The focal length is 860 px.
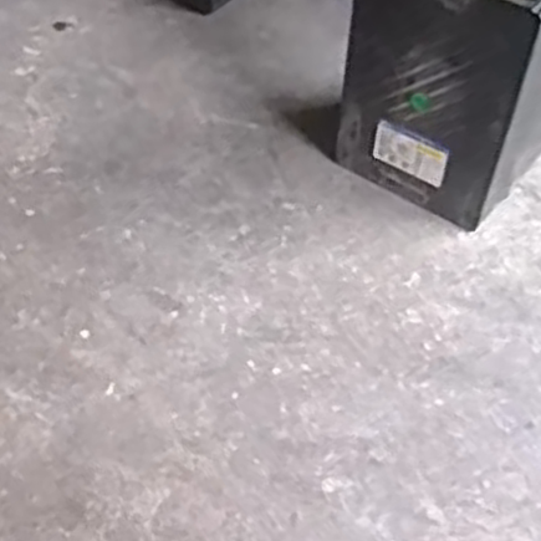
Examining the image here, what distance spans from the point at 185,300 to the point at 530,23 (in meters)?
0.392

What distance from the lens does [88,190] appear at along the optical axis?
3.084 feet

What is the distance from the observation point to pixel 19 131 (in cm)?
99.4

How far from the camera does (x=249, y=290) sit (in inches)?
33.88

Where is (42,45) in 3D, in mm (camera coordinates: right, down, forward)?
(-296, -293, 1098)

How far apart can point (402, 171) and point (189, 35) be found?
38.0 cm

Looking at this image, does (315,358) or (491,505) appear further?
(315,358)

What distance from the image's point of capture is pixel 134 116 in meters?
1.025

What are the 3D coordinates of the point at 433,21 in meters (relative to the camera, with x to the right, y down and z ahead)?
(0.143, -0.221, 0.784)

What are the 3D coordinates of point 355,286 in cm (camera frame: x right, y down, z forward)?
(8.3, 1.6, 86.7)

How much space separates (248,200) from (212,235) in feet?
0.207

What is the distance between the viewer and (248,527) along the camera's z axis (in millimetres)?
707

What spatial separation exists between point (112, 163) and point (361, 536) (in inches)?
19.45

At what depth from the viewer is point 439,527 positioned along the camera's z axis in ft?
2.342

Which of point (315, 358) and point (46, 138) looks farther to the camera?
point (46, 138)

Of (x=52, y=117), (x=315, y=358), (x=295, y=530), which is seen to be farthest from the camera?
(x=52, y=117)

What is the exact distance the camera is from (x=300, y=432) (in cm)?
76.2

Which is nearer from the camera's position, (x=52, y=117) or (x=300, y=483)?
(x=300, y=483)

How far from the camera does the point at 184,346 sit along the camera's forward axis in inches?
32.12

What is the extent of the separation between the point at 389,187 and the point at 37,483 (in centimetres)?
47.8

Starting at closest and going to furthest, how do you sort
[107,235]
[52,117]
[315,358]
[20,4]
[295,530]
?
[295,530], [315,358], [107,235], [52,117], [20,4]

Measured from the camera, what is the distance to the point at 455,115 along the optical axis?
834 millimetres

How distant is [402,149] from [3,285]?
0.431m
